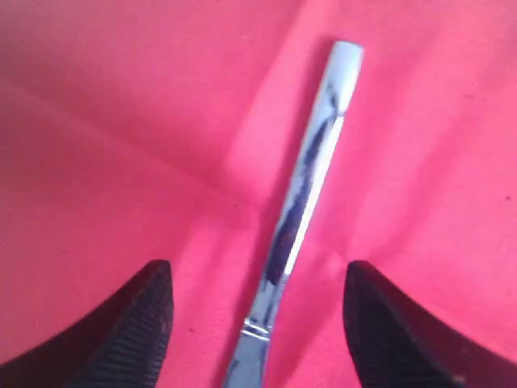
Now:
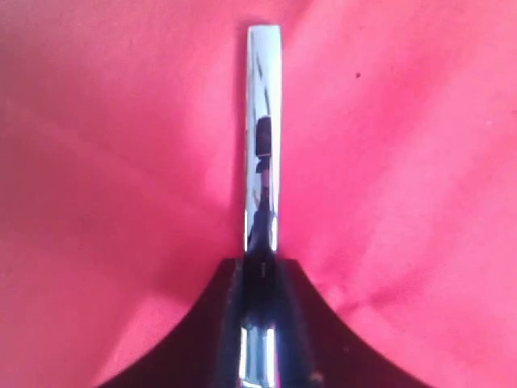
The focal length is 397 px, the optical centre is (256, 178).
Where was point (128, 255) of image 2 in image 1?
[151, 233]
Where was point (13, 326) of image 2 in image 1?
[60, 298]
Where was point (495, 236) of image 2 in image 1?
[446, 200]
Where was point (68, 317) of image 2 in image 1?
[105, 286]
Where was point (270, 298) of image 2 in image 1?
moved
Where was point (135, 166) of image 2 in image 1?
[153, 160]
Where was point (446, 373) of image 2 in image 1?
hidden
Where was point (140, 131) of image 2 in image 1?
[156, 131]
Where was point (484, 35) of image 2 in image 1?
[425, 38]
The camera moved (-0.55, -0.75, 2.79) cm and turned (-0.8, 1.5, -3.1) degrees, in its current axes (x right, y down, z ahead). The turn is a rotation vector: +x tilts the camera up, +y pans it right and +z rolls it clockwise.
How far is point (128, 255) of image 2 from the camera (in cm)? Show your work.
Same point in image 1: (151, 233)
Lens distortion: small
With the camera's turn undone = (151, 233) rotated by (0.8, -1.5, 3.1) degrees = (137, 222)
Disparity in y = 222 - 255 = -33 px
Pixels from centre = 222 - 178 = 44 px
Depth = (focal length * move down - pixels from centre * move ahead) / disparity = (397 * (-0.75) - 44 * 2.79) / (-33) = (-297.75 - 122.76) / (-33) = -420.51 / (-33) = 12.7 cm
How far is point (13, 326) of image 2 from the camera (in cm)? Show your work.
Same point in image 1: (60, 298)
Lens distortion: small
With the camera's turn undone = (60, 298) rotated by (0.8, -1.5, 3.1) degrees = (42, 282)
Disparity in y = 282 - 326 = -44 px
Pixels from centre = 282 - 178 = 104 px
Depth = (focal length * move down - pixels from centre * move ahead) / disparity = (397 * (-0.75) - 104 * 2.79) / (-44) = (-297.75 - 290.16) / (-44) = -587.91 / (-44) = 13.4 cm
